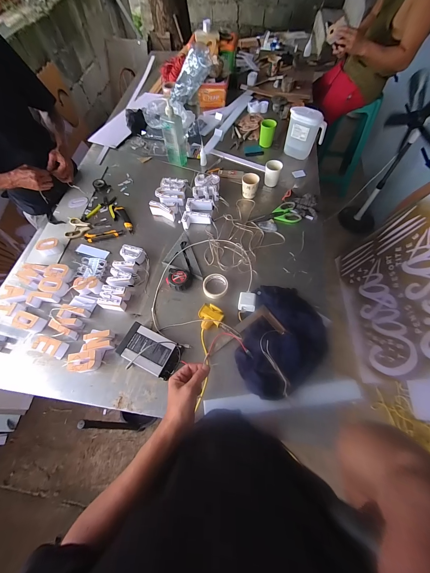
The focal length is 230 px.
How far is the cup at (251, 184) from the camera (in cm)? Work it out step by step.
Edge pixels: (252, 173), (246, 199)
Physical span across the view ≈ 12.1 cm
Apparent span = √((252 − 246)² + (199 − 173)²) = 27 px
Distance from the camera = focal length × physical span / apparent span = 230 × 12.1 / 27 = 103.1 cm
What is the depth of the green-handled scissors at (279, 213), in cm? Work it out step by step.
Edge pixels: (249, 220), (301, 219)
Physical span across the view ≈ 22.1 cm
Apparent span = √((301 − 249)² + (220 − 219)²) = 52 px
Distance from the camera = focal length × physical span / apparent span = 230 × 22.1 / 52 = 97.8 cm
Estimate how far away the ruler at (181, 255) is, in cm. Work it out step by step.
Edge pixels: (166, 255), (202, 280)
Physical span across the view ≈ 17.2 cm
Apparent span = √((202 − 166)² + (280 − 255)²) = 44 px
Distance from the camera = focal length × physical span / apparent span = 230 × 17.2 / 44 = 89.9 cm
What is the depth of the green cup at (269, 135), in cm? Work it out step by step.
Edge pixels: (270, 119), (263, 148)
Physical span across the view ≈ 15.6 cm
Apparent span = √((270 − 263)² + (148 − 119)²) = 30 px
Distance from the camera = focal length × physical span / apparent span = 230 × 15.6 / 30 = 119.6 cm
